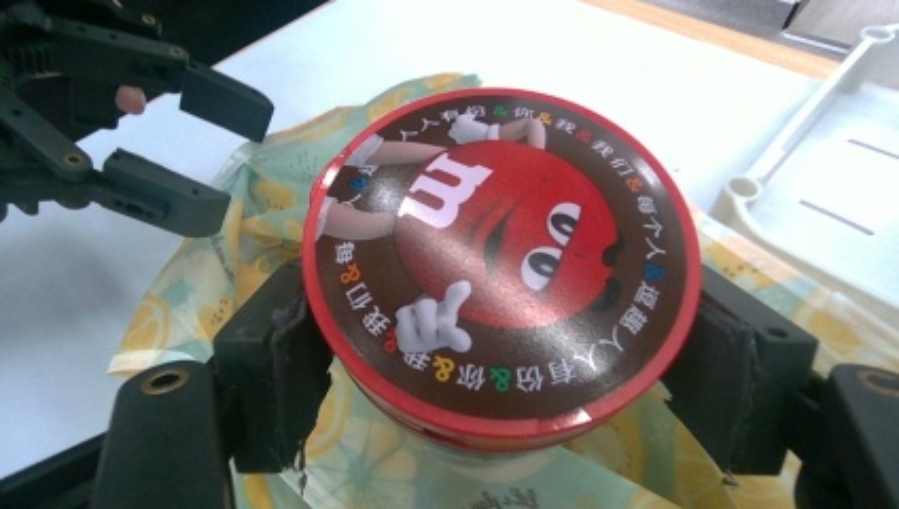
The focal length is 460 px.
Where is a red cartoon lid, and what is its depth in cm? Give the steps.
Position in the image: (501, 253)
Edges: (399, 110), (605, 419)
Size in pixels = sqrt((605 - 399)^2 + (419 - 110)^2) = 371 px
Physical size: about 5.4 cm
Depth = focal length * physical size / size in pixels = 460 * 5.4 / 371 = 6.7 cm
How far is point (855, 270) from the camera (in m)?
0.226
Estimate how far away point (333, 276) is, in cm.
6.2
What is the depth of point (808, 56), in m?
0.349
